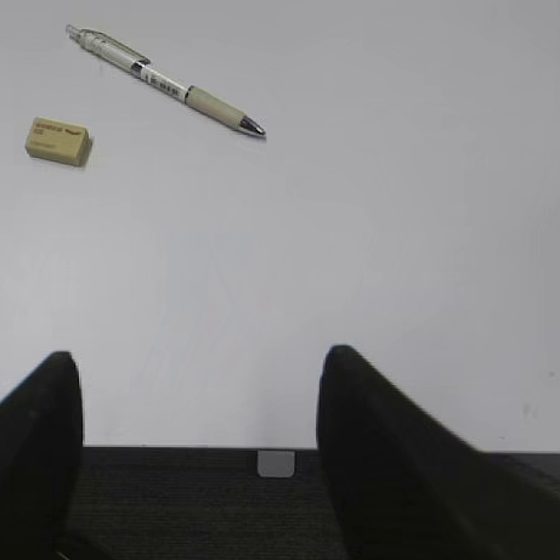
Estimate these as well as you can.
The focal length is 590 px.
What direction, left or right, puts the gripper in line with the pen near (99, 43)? left
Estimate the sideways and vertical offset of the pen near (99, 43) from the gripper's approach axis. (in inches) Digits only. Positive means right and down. [-2.4, -1.8]
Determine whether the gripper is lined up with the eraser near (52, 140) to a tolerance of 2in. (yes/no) no
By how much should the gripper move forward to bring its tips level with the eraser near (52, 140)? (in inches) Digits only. 10.0
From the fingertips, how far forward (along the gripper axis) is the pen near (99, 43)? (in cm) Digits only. 30.7
